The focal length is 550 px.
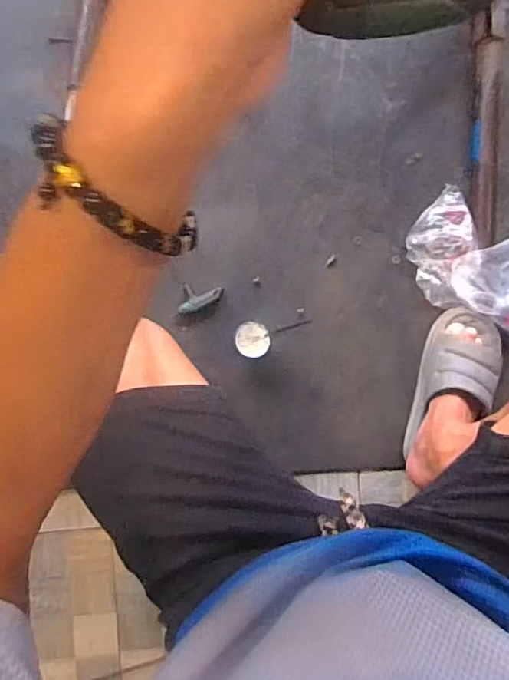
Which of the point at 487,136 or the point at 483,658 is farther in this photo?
the point at 487,136

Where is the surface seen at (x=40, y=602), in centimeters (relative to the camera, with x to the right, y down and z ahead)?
(-32.5, 39.7, 82.6)

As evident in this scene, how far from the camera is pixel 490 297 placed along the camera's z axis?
0.857 metres

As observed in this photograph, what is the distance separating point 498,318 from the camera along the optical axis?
0.867 m

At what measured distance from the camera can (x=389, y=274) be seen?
889 mm

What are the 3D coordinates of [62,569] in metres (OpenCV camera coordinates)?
(-0.302, 0.360, 0.857)

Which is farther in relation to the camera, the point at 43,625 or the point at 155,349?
the point at 43,625

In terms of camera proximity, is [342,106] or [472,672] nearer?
[472,672]

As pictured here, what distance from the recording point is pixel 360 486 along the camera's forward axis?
2.895 feet

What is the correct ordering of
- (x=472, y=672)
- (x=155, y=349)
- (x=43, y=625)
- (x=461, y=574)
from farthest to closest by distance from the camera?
(x=43, y=625)
(x=155, y=349)
(x=461, y=574)
(x=472, y=672)

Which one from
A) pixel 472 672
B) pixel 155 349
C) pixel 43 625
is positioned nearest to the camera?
pixel 472 672

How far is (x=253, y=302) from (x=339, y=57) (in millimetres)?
408

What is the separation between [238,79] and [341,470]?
2.579ft

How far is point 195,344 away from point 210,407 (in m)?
0.224

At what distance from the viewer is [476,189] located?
0.882 m

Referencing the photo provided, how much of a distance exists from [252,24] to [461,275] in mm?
783

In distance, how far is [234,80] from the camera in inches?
6.32

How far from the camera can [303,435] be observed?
87.1cm

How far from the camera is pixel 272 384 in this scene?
0.876 m

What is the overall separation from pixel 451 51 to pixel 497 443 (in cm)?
65.7

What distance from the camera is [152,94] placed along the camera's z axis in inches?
5.91

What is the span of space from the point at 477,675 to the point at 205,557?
31.8 centimetres

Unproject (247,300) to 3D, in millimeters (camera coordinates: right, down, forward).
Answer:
(-10, -63, 872)
